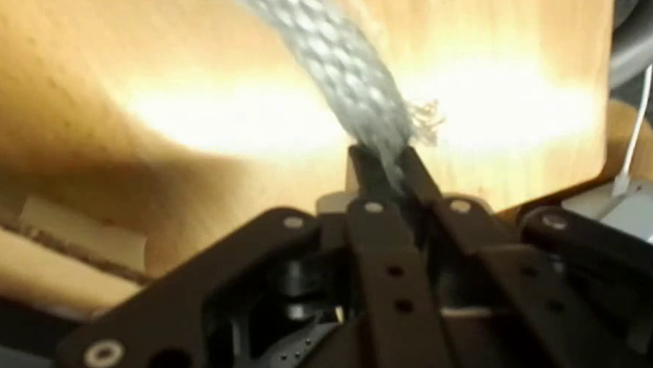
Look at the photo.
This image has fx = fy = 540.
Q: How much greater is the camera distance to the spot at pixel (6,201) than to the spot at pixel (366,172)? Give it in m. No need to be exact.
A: 0.08
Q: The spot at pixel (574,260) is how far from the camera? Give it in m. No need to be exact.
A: 0.12
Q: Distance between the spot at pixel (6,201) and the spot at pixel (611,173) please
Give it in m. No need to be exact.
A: 0.41
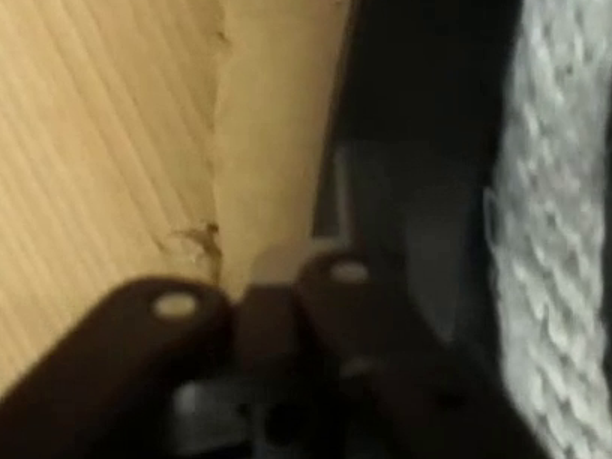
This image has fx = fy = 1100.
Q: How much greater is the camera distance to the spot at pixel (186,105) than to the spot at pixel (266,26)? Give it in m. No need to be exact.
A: 0.07
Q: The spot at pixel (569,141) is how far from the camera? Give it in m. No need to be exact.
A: 0.17
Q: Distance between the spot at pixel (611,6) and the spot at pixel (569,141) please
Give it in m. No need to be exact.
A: 0.02
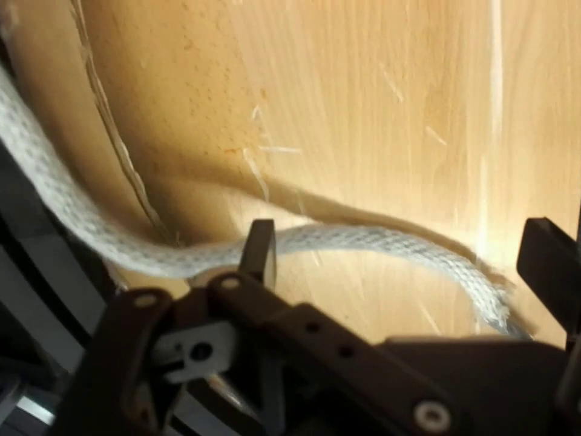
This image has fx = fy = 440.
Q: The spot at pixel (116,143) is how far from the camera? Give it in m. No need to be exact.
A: 0.25
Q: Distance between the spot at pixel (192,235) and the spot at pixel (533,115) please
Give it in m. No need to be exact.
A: 0.25
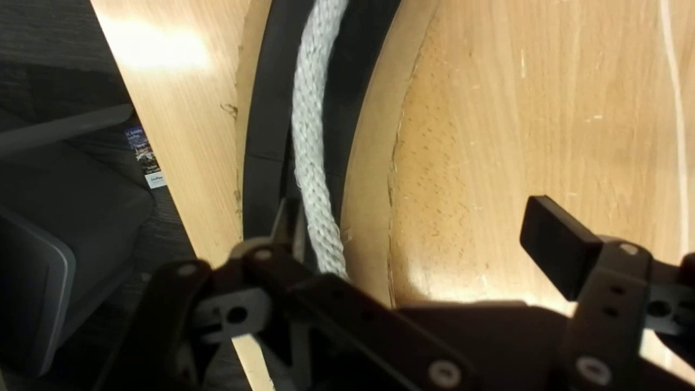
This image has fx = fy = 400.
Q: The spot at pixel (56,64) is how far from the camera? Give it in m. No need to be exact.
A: 1.19
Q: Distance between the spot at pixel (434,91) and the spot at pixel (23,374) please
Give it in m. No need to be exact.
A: 1.33
